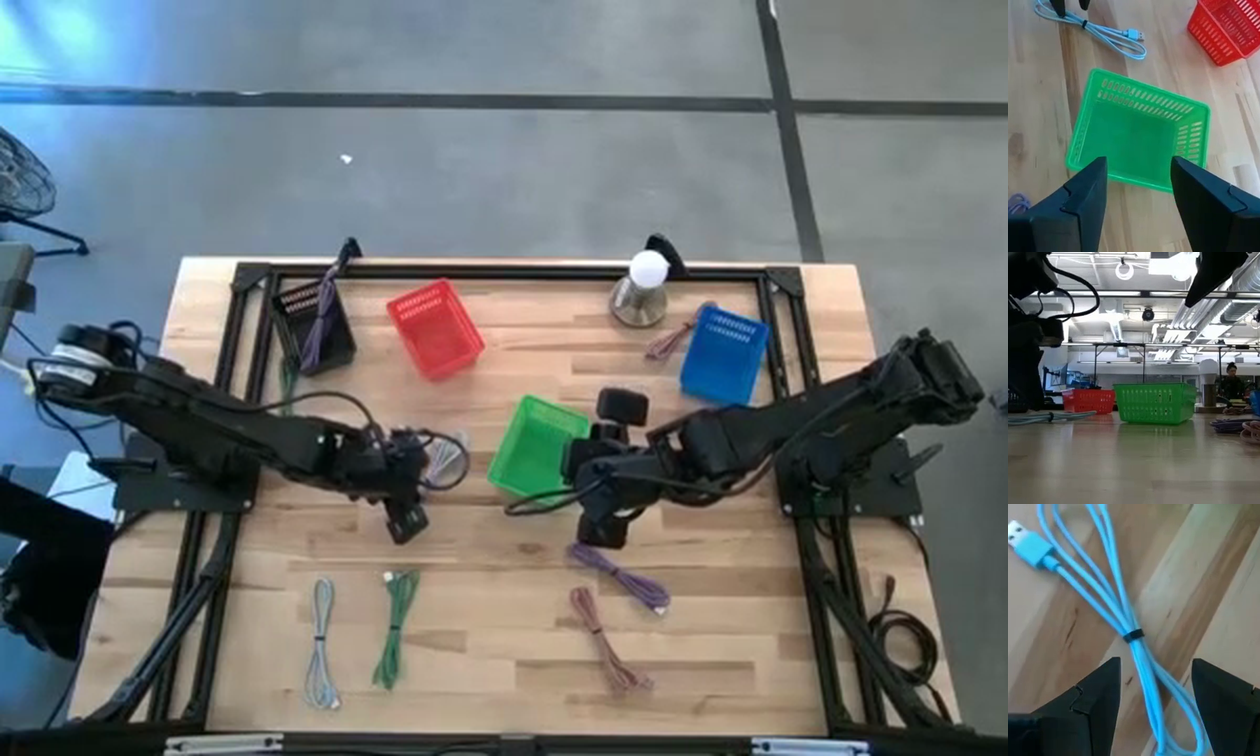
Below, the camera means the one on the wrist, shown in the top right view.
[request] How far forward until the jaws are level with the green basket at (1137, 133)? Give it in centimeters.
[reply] roughly 18.3 centimeters
